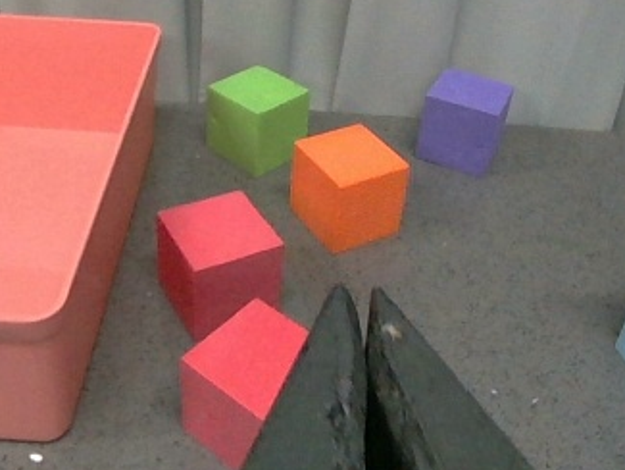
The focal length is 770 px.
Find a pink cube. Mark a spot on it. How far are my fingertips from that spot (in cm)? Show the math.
Where the fingertips would meet: pixel (342, 331), depth ≈ 10.2 cm
Pink cube: pixel (231, 374), depth ≈ 37.4 cm
Forward = object depth − fingertip depth = 37.4 − 10.2 = 27.2 cm
Right of the fingertips ≈ -3.0 cm
Down from the fingertips ≈ 7.8 cm
Distance = √(forward² + right² + down²) = √(27.2² + (-3.0)² + 7.8²) = 28.5 cm
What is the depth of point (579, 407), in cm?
44.4
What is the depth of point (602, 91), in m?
0.701
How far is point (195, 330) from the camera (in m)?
0.464
